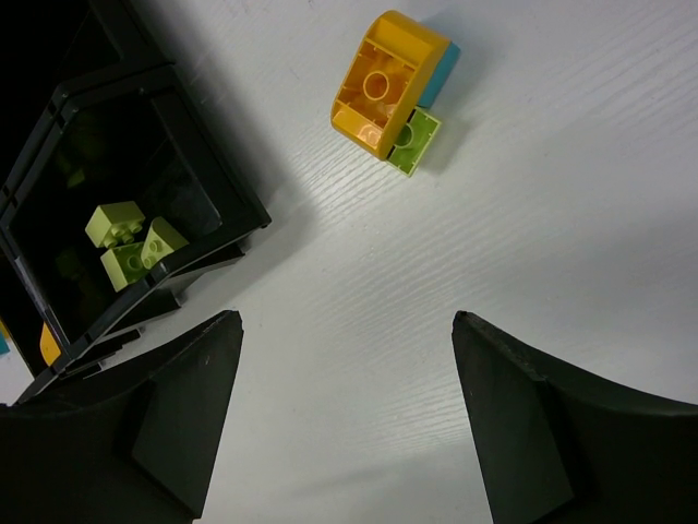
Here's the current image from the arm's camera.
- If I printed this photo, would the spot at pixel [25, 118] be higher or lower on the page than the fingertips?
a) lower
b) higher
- b) higher
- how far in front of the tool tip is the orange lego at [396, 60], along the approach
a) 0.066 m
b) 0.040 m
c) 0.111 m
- c) 0.111 m
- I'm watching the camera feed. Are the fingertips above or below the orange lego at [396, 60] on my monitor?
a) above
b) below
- b) below
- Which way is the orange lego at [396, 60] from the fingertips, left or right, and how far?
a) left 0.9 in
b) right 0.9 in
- b) right 0.9 in
